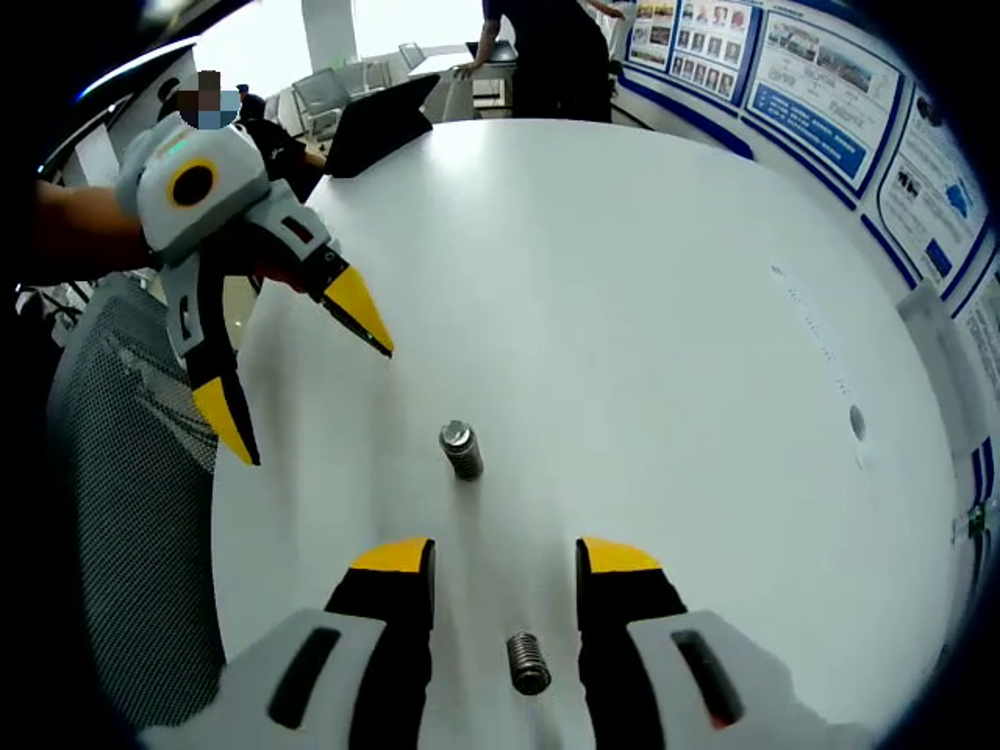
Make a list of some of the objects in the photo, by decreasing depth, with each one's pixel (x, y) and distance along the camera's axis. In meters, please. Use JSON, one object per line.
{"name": "black laptop", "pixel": [372, 127], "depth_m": 0.360}
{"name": "metal screw", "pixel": [458, 439], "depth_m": 0.135}

